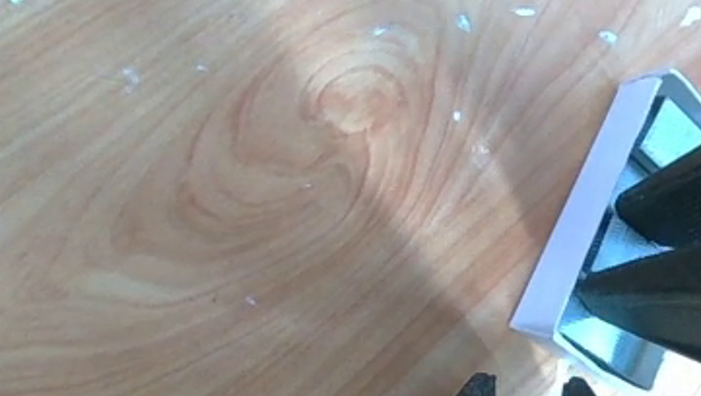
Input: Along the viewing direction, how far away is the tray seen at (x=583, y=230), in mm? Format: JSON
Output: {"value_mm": 153}
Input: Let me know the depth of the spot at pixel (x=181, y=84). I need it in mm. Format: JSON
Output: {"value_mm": 128}
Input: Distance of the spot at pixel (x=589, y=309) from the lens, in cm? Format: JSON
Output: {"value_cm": 15.1}
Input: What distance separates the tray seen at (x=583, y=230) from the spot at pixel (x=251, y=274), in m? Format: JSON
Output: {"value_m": 0.062}
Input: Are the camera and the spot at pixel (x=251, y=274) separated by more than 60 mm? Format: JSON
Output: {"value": true}
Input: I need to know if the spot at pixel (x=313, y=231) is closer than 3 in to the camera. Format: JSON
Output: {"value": false}
